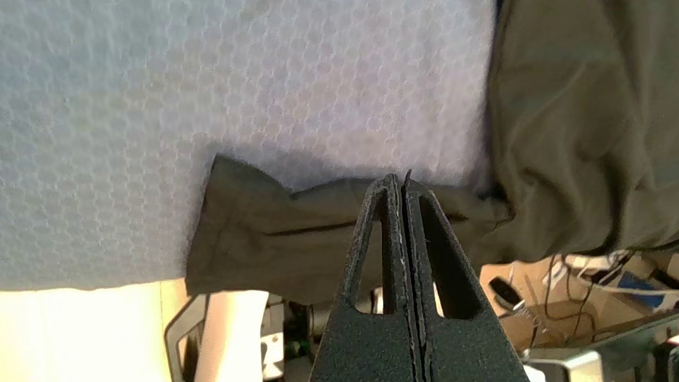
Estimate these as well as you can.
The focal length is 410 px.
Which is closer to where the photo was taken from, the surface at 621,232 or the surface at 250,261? The surface at 250,261.
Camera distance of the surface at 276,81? Approx. 191 mm.
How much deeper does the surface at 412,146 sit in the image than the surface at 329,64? Approx. 35 mm.
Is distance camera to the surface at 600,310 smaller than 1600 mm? Yes.
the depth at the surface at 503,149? Approx. 245 mm.
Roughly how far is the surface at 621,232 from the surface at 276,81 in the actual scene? Approx. 284 mm.
